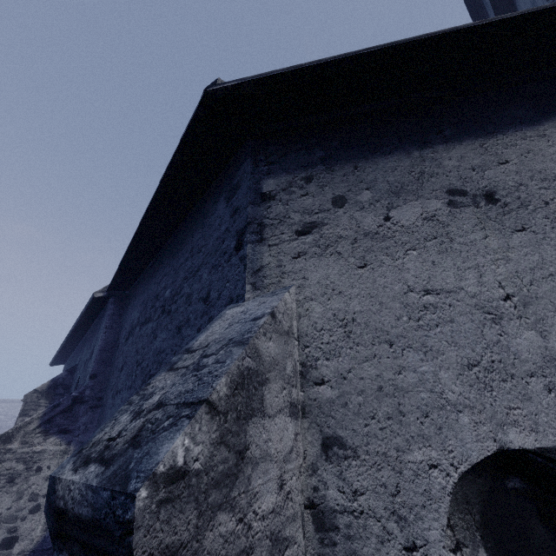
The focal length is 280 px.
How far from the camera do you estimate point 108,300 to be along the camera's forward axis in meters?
7.47

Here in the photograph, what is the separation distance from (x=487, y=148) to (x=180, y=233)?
4.30 m

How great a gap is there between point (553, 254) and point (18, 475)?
8487 mm

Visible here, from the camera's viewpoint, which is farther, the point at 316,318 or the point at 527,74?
the point at 527,74

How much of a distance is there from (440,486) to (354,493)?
1.65 feet

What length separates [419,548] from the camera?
1.54 meters

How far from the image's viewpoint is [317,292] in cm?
233

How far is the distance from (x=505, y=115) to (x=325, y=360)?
2.96 meters

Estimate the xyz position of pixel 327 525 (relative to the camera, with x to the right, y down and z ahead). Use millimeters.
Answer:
(300, 1483, 1668)

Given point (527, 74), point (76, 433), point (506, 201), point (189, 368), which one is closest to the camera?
point (189, 368)

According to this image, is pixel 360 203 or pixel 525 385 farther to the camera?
pixel 360 203

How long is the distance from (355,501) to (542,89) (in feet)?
13.2

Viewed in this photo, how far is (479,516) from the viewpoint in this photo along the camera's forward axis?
5.38 ft

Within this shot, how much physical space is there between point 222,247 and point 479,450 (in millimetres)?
2740

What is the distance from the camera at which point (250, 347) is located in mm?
1586

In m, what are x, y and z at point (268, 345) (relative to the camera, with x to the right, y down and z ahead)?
(-0.06, 0.42, 1.74)

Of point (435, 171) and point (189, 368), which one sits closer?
point (189, 368)

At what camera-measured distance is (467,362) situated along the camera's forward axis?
1880mm

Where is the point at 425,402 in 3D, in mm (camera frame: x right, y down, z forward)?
(970, 822, 1832)

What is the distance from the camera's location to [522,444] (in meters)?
1.64

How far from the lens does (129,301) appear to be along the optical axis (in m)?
7.03

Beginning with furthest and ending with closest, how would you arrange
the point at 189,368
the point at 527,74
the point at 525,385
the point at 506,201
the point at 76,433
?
the point at 76,433 → the point at 527,74 → the point at 506,201 → the point at 525,385 → the point at 189,368

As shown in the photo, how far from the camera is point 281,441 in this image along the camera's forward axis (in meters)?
1.61
